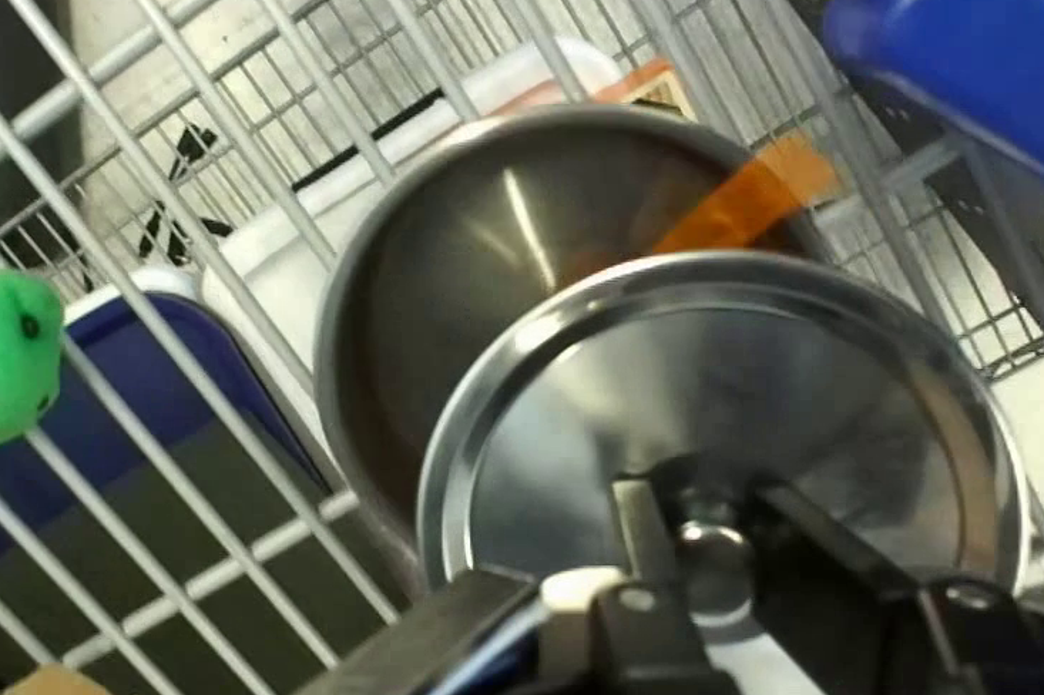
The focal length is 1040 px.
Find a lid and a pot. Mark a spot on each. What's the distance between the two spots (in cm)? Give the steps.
Lid: at (722, 376), depth ≈ 17.2 cm
Pot: at (446, 274), depth ≈ 19.9 cm
Gap in the image plane ≈ 5.2 cm
Depth gap = 19.9 - 17.2 = 2.7 cm
Total distance = sqrt(gap in the image plane^2 + depth gap^2) = sqrt(5.2^2 + 2.7^2) = 5.9 cm
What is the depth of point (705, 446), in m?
0.177
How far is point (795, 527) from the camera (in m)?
0.152
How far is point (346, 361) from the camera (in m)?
0.204
